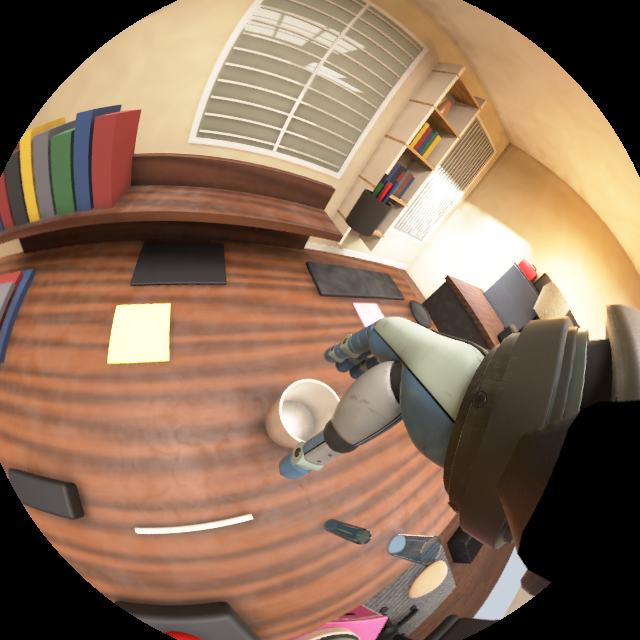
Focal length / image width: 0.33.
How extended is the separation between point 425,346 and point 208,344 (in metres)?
0.354

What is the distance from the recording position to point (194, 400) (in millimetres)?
268

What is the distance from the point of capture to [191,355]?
30.6 cm

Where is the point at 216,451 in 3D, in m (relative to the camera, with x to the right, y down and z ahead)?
(-0.150, 0.190, 0.239)

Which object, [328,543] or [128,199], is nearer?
[328,543]

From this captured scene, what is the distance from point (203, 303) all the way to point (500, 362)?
1.430 feet

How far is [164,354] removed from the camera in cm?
27.6

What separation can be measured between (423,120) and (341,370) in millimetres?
1816

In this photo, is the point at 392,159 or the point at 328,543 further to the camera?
the point at 392,159

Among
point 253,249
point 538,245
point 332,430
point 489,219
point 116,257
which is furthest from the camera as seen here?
point 489,219

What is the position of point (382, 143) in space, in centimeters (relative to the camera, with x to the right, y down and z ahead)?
(51.3, -144.7, 125.1)

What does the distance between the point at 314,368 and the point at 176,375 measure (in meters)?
0.254

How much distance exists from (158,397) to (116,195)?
14.64 inches

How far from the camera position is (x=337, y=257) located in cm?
71.0

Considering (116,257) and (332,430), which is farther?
(116,257)

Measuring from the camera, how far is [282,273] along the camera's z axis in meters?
0.530

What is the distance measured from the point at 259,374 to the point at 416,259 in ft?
10.347

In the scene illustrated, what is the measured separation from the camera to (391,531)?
0.241m

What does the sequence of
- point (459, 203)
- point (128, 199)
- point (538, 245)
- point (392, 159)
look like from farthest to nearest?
point (459, 203), point (538, 245), point (392, 159), point (128, 199)

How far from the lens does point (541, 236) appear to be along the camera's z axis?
1.298m

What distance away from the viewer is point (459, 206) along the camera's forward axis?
216.4cm

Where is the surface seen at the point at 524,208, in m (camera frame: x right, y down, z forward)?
(2.437, -1.329, 1.400)

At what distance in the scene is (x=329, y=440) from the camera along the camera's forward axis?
0.271 ft
